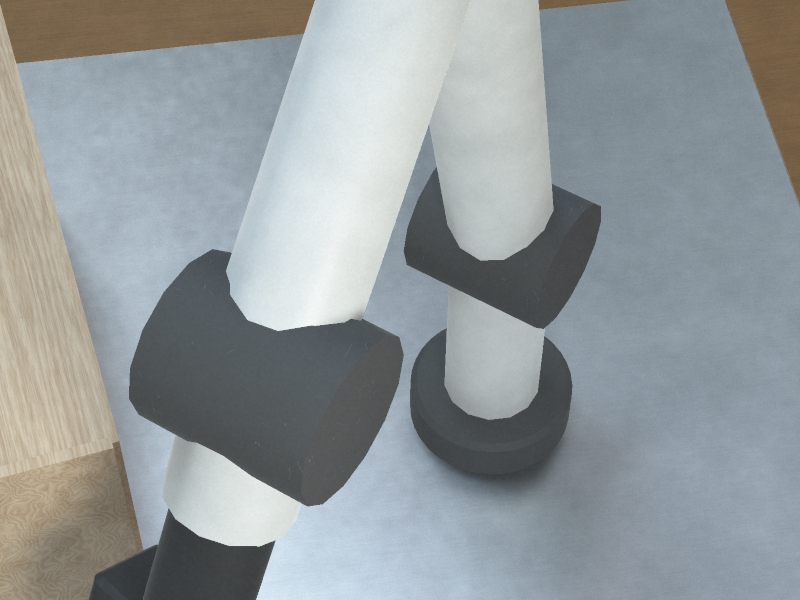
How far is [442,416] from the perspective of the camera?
3.846 feet

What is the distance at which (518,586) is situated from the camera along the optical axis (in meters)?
1.139

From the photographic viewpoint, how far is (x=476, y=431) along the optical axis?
3.824 ft

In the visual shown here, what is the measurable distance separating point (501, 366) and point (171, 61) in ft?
1.413

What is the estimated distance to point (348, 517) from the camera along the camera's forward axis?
1168 mm

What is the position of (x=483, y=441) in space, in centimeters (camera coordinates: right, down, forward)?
(5.3, 9.0, 116.1)

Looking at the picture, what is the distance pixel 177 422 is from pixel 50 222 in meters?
0.236

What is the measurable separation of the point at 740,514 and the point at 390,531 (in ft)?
0.733

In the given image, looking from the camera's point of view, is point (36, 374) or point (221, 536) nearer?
point (221, 536)

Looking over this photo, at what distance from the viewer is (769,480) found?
3.890ft

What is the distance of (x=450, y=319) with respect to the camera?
1.121 m

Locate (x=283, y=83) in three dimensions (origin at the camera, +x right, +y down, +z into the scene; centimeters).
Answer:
(-8.8, -16.4, 139.3)

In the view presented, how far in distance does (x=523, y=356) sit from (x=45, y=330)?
325 mm

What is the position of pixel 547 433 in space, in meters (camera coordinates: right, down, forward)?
(0.094, 0.085, 1.169)

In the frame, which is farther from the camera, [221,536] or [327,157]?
[221,536]

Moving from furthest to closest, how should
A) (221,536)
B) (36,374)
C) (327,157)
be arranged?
(36,374), (221,536), (327,157)

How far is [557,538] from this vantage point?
1160 mm

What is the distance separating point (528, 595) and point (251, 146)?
41.4 centimetres

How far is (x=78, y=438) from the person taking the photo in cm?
88.3

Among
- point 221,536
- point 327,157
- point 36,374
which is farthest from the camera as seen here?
point 36,374

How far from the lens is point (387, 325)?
125.8cm

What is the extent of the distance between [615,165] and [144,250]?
34.8 centimetres
